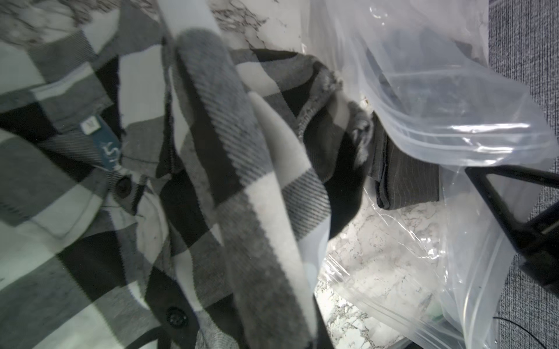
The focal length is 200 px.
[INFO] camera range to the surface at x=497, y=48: 49.9 centimetres.
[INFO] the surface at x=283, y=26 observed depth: 22.1 centimetres.
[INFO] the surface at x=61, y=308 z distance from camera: 12.4 centimetres.
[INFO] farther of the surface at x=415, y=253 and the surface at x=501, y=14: The surface at x=501, y=14.
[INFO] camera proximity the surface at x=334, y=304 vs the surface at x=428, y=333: The surface at x=334, y=304.
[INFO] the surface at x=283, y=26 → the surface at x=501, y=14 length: 65.1 centimetres.
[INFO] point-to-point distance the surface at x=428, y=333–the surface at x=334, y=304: 23.7 centimetres.
